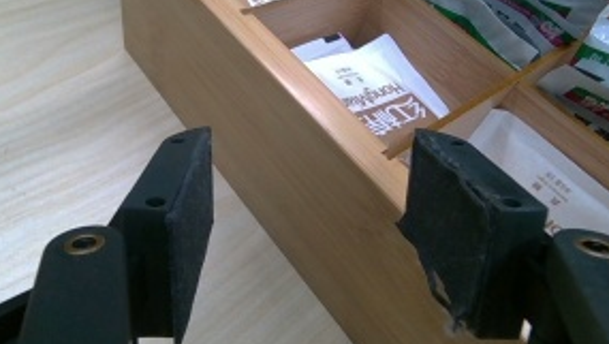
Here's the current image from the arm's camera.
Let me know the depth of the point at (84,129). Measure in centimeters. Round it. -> About 20 centimeters.
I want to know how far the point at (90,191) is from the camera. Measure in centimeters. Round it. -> About 18 centimeters.
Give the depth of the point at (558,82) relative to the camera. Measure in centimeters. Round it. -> About 16 centimeters.
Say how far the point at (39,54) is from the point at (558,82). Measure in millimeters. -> About 226 millimeters.
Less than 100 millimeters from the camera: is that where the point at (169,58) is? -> Nope.
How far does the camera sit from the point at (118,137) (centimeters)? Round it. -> About 20 centimeters.
